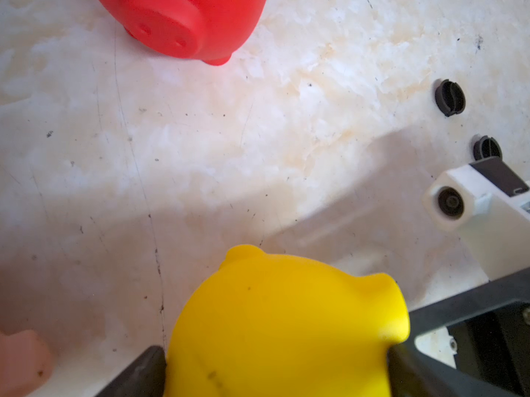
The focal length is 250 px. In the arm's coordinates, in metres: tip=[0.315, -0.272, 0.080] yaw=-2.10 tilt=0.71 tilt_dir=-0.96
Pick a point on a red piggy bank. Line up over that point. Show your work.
Red piggy bank: pixel (188, 29)
Going straight down, the gripper lands at: (236, 317)
Offset right in the image ≈ -0.038 m
Offset up in the image ≈ 0.138 m
Image right, in the arm's axes = (cos(yaw), sin(yaw)) = (cos(-2.10), sin(-2.10)) = (-0.505, -0.863)
Image up, in the arm's axes = (-sin(yaw), cos(yaw)) = (0.863, -0.505)
Move = offset right · image right + offset up · image up = -0.038 · (-0.505, -0.863) + 0.138 · (0.863, -0.505) = (0.138, -0.037) m
Goal = tip + move = (0.315, -0.272) + (0.138, -0.037) = (0.453, -0.309) m
Length of the move = √(0.138² + (-0.037)²) = 0.143 m
Lined up to begin with (within 0.02 m)? 0.143 ≥ 0.02, so no
